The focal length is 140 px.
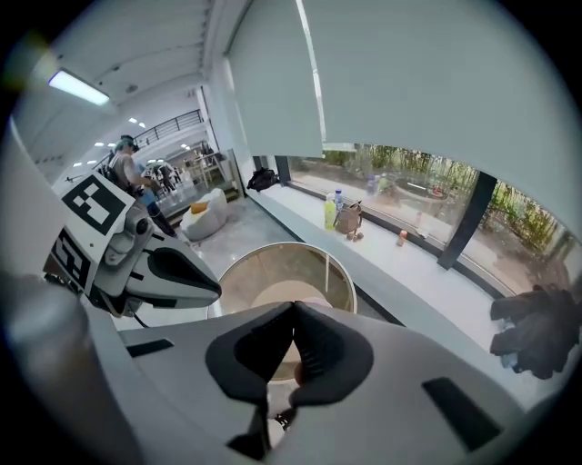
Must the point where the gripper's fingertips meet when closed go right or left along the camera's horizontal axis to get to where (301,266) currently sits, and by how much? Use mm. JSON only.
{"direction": "right", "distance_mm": 62}

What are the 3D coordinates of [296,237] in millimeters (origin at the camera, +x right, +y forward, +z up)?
(44, 1453, -44)

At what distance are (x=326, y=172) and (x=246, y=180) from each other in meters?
1.74

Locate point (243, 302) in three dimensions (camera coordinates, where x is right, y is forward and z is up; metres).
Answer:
(-0.262, 0.674, -0.376)

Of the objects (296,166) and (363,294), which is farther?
(296,166)

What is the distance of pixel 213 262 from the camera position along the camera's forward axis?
1.43 m

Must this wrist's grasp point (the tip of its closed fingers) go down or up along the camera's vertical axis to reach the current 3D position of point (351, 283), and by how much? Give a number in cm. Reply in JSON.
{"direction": "down", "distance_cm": 14.7}

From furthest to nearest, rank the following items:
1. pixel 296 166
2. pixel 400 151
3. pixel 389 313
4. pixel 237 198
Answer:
pixel 237 198 → pixel 296 166 → pixel 389 313 → pixel 400 151

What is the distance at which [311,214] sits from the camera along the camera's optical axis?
1081 mm

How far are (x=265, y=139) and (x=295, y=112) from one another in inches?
28.80

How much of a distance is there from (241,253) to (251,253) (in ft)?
2.63

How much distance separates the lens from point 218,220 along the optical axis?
6.328 feet

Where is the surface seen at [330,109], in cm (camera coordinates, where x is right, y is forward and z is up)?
(22.8, 63.1, 73.1)

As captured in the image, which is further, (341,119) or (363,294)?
(363,294)

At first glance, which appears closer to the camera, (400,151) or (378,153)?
(400,151)

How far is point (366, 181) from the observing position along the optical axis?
0.90m

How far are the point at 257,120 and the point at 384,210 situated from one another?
1696 mm

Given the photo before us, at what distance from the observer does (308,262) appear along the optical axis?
28.94 inches

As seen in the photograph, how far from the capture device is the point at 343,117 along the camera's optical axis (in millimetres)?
604

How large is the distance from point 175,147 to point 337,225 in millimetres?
9532

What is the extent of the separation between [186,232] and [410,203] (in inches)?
99.68

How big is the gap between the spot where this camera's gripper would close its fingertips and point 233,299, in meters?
0.65

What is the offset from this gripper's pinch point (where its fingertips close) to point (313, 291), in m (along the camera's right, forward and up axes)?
(0.132, 0.658, -0.285)

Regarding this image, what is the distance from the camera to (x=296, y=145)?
1.05 meters

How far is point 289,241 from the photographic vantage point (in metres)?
1.50

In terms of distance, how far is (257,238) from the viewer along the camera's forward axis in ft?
5.44

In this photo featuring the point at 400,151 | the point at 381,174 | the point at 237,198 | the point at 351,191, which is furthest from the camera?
the point at 237,198
